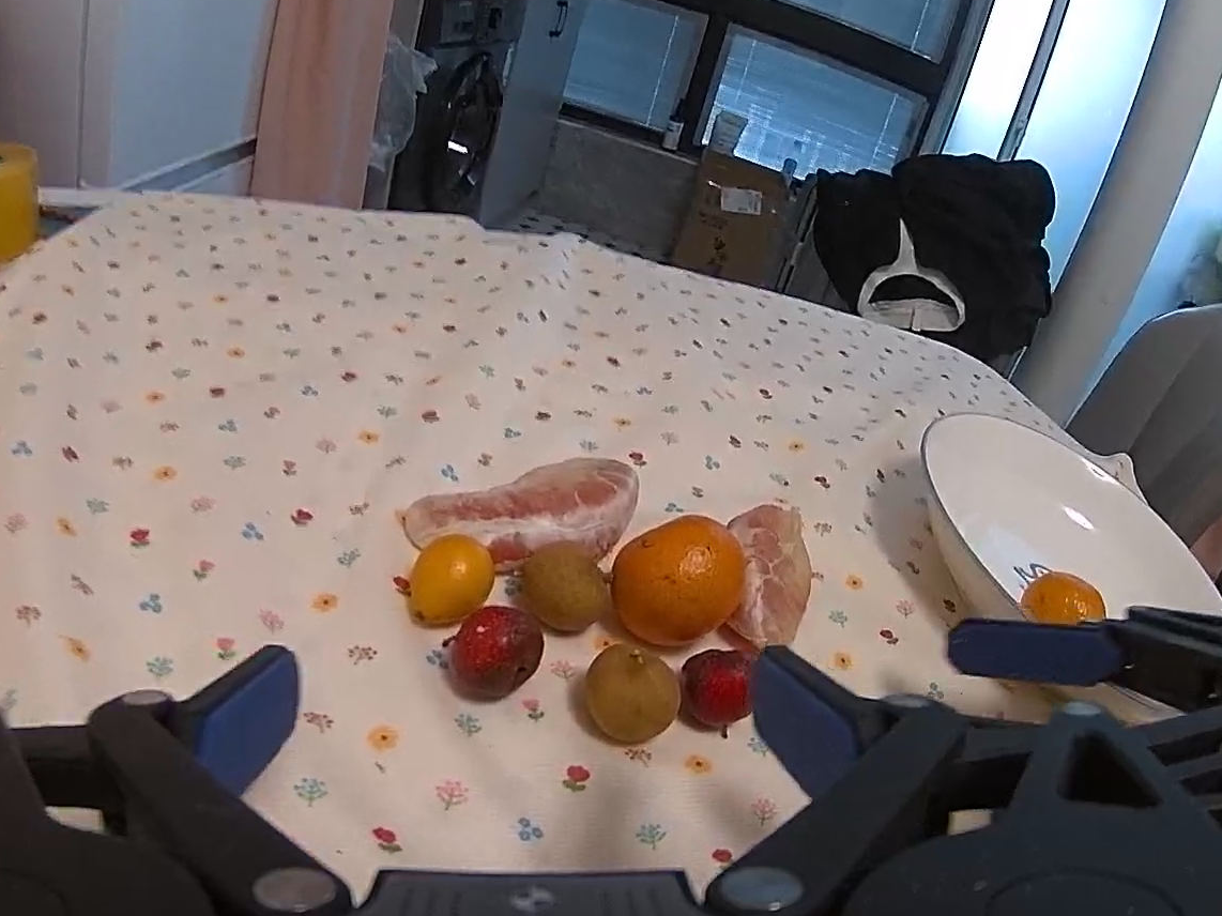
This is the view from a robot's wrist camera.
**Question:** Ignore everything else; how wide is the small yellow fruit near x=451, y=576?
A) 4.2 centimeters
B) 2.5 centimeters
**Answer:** B) 2.5 centimeters

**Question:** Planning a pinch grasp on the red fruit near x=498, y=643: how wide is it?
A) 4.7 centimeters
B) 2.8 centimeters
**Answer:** B) 2.8 centimeters

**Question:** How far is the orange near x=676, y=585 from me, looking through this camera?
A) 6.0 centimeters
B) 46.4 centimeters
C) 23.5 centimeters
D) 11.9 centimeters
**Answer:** C) 23.5 centimeters

